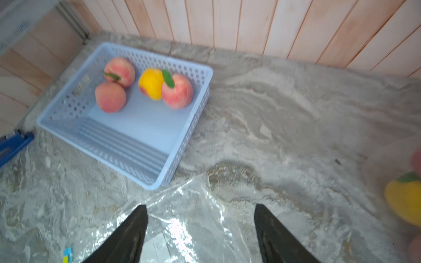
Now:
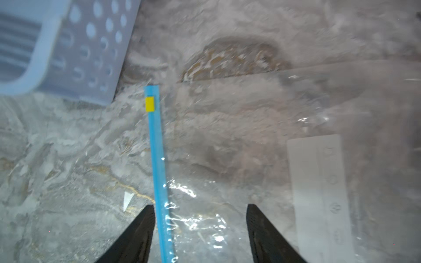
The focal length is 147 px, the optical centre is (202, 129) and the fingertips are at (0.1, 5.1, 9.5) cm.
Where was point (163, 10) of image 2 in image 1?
[198, 143]
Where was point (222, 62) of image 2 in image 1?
[224, 172]
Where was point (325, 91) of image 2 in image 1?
[280, 197]
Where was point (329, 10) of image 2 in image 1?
[282, 152]
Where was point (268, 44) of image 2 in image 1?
[248, 166]
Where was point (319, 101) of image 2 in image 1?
[277, 202]
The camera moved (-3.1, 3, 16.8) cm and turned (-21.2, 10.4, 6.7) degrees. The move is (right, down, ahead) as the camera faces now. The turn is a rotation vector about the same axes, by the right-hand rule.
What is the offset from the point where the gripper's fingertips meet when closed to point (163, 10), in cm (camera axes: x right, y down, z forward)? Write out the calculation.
Match in image 1: (198, 143)
Lens distortion: small, but non-square pixels can throw off triangulation
Depth ≈ 16.0 cm
Right of the camera ≈ -4.2 cm
Down from the camera ≈ -12.1 cm
Offset = (right, down, depth) − fingertips = (-4.2, -12.1, 16.0) − (0.1, 5.1, 9.5) = (-4.3, -17.2, 6.5) cm
Between the fingers? no
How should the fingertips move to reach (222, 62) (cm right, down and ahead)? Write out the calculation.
Match in image 1: (224, 172)
Lens distortion: small, but non-square pixels can throw off triangulation
Depth ≈ 15.8 cm
Right of the camera ≈ 2.2 cm
Down from the camera ≈ -6.7 cm
Offset = (right, down, depth) − fingertips = (2.2, -6.7, 15.8) − (0.1, 5.1, 9.5) = (2.1, -11.8, 6.3) cm
Between the fingers? no
